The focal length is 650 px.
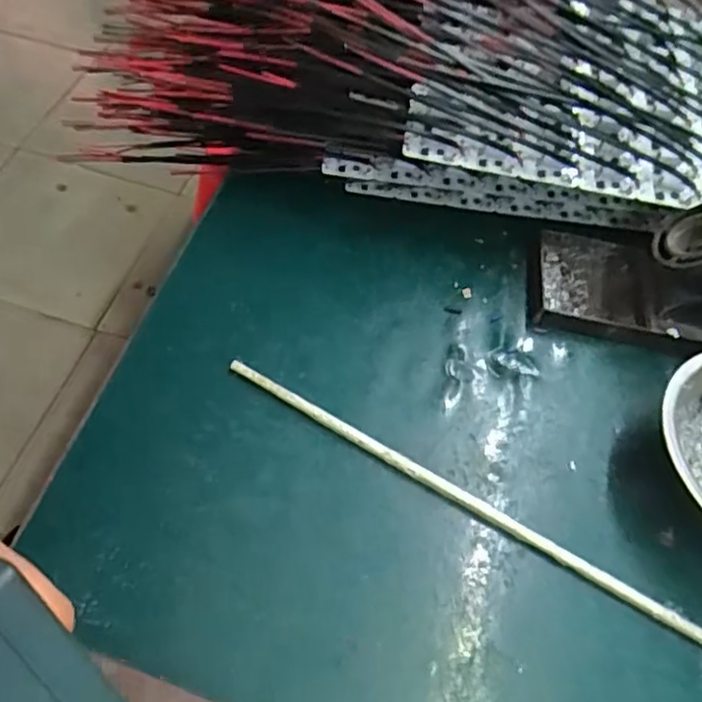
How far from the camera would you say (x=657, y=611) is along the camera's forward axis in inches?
12.37

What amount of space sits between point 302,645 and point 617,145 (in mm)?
334

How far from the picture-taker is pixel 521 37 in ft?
1.423

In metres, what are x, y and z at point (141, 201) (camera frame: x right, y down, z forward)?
(-0.414, -0.294, 1.242)

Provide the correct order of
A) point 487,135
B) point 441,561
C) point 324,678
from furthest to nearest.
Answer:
point 487,135
point 441,561
point 324,678

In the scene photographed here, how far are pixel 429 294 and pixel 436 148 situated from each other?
86 millimetres

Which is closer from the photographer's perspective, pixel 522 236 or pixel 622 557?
pixel 622 557

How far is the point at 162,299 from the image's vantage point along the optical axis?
0.382m

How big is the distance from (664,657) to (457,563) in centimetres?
9.8

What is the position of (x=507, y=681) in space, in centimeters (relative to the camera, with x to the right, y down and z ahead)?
(6.8, 14.5, 29.1)

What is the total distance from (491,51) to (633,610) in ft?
1.109

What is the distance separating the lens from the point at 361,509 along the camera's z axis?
325 mm

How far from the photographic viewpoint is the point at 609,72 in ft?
1.432

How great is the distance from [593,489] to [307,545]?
0.506 ft

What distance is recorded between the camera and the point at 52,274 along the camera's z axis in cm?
115.4

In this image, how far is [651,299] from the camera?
0.407 meters

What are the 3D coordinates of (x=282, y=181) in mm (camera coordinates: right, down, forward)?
(-47, -114, 434)

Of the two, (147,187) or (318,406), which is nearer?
(318,406)

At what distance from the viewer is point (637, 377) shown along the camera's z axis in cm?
39.4

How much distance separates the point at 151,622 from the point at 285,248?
0.754 ft

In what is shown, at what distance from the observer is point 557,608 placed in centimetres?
31.2

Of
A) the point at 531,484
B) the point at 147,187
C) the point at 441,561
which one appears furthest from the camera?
the point at 147,187

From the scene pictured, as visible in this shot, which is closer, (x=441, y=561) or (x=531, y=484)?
(x=441, y=561)
